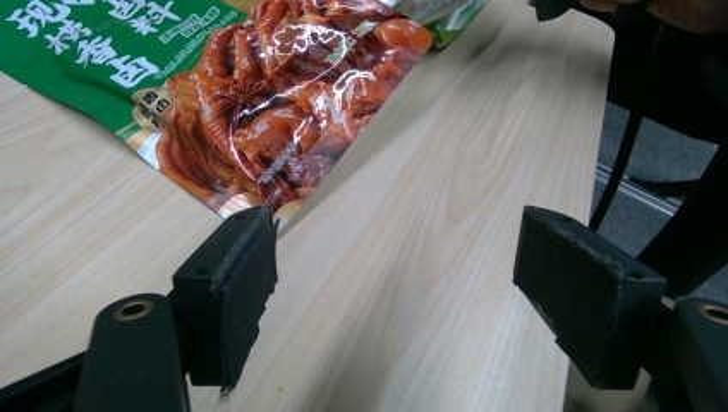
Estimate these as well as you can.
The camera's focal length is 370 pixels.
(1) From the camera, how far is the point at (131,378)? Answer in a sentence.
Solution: The camera sees the point at (131,378) at a depth of 0.049 m.
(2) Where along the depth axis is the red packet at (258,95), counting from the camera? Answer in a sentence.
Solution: The picture puts the red packet at (258,95) at a depth of 0.190 m.
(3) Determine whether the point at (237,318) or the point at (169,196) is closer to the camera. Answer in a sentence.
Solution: The point at (237,318) and the point at (169,196) differ in depth, and the closer of them is the point at (237,318).
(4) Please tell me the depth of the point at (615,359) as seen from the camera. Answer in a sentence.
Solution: The range from the camera to the point at (615,359) is 0.070 m.
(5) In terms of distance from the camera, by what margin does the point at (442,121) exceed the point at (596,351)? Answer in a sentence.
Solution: Along the optical axis, the point at (442,121) lies beyond the point at (596,351) by 0.169 m.
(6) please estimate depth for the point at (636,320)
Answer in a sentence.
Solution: Seen from the camera, the point at (636,320) lies at a depth of 0.067 m.
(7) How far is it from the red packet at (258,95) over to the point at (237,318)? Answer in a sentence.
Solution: The distance of the red packet at (258,95) from the point at (237,318) is about 0.145 m.
